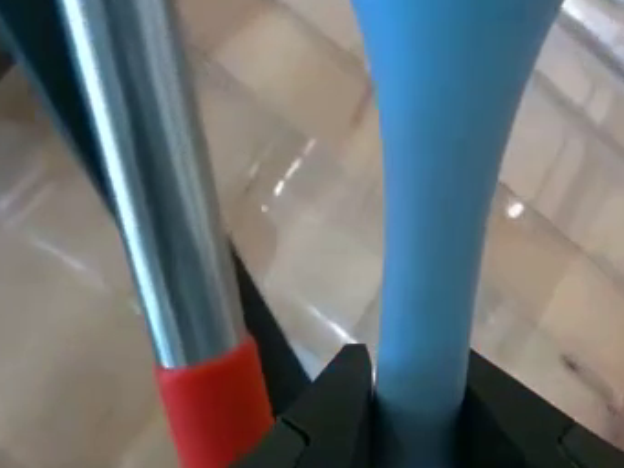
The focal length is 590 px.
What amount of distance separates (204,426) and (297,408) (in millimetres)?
43

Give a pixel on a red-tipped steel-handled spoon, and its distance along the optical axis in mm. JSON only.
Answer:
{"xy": [139, 209], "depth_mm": 103}

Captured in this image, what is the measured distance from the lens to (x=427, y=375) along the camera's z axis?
0.270 feet

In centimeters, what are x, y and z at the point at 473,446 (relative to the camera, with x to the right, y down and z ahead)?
(2.2, 3.0, 7.9)

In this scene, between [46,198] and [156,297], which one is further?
[46,198]

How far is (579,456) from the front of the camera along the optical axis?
0.06 meters

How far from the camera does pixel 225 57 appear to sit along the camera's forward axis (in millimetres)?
198

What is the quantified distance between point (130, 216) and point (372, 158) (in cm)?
11.3

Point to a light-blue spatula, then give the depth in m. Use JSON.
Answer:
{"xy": [419, 282], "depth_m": 0.079}

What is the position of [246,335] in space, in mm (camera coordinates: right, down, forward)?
(-13, 20, 116)

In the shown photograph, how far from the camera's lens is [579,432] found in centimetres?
6.8

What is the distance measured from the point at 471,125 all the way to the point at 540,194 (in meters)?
0.15

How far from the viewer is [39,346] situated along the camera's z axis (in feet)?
0.57

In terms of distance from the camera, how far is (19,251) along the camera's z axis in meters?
0.18

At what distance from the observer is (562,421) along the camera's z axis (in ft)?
0.23

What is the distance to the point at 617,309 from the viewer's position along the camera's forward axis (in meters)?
0.21

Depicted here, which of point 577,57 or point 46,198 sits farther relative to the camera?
point 577,57

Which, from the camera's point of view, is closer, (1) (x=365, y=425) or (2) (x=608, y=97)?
(1) (x=365, y=425)

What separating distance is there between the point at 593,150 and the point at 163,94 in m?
0.18

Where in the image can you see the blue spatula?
[432,152]
